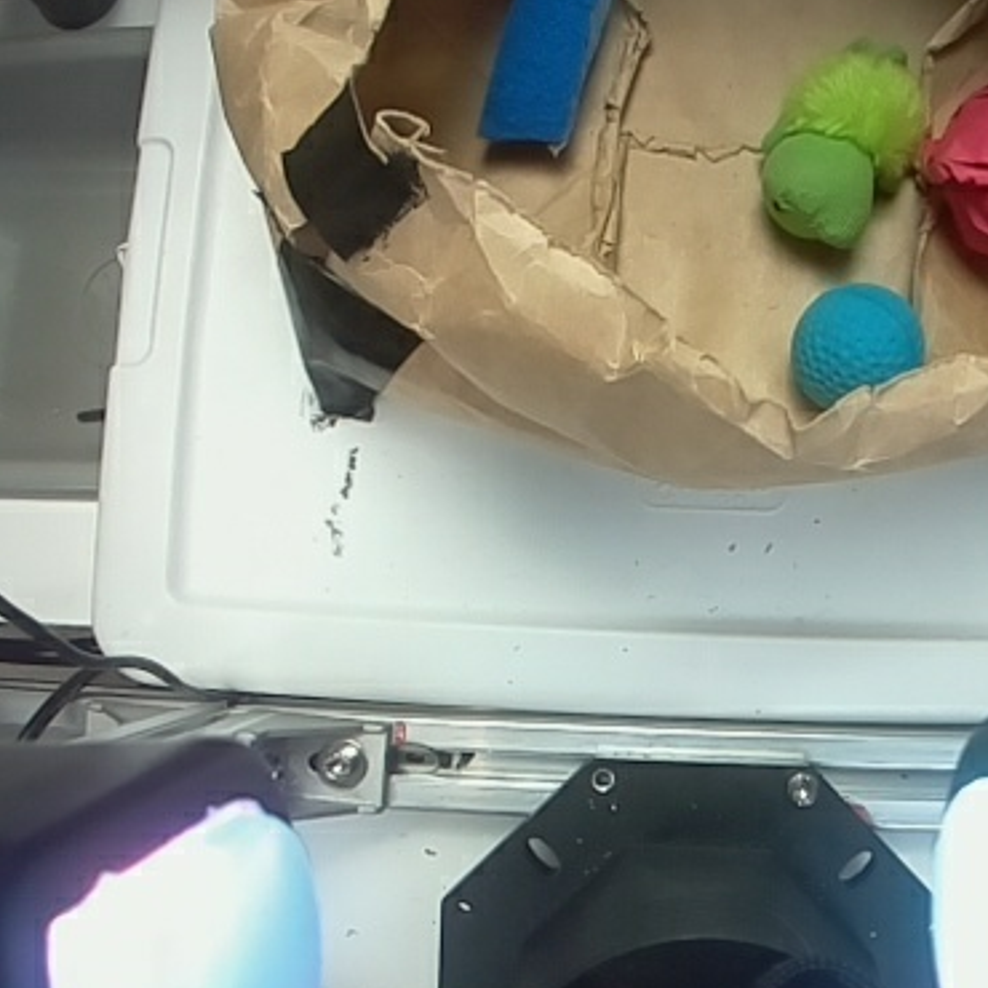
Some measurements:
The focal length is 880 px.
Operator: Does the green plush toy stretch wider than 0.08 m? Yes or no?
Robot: no
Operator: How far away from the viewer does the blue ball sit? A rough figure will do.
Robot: Estimated at 0.26 m.
